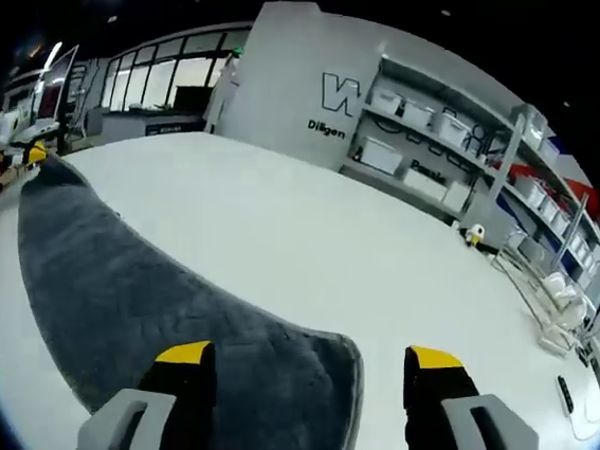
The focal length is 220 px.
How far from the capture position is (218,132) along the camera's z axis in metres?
2.649

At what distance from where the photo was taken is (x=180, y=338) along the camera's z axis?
14.4 cm

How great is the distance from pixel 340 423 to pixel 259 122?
2890 millimetres

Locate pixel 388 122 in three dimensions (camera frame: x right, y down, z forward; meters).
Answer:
(0.987, -1.181, 2.202)

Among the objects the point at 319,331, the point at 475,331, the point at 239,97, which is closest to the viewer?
the point at 319,331

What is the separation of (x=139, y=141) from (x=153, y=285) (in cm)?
83.0

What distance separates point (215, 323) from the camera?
0.169 meters

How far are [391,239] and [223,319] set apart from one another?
0.399m

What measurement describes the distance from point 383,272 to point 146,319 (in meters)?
0.327

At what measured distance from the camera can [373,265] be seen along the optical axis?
1.131 feet

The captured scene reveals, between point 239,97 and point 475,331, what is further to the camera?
point 239,97

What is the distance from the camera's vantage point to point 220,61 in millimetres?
2900

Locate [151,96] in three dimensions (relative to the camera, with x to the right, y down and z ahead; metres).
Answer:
(-3.131, -2.825, 3.411)

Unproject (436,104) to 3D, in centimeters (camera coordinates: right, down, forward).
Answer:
(154.0, -143.4, 194.8)

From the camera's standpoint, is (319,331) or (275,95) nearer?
(319,331)

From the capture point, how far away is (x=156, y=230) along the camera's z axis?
0.262m

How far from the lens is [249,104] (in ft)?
8.124

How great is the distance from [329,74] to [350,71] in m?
0.252

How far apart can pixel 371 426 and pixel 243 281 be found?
19.4 cm

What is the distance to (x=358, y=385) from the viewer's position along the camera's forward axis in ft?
0.440

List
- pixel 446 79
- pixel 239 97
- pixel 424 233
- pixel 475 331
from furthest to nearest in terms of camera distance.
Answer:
pixel 239 97 → pixel 446 79 → pixel 424 233 → pixel 475 331

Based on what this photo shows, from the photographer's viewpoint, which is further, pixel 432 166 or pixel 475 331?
pixel 432 166

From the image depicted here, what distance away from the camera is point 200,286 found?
0.661 feet
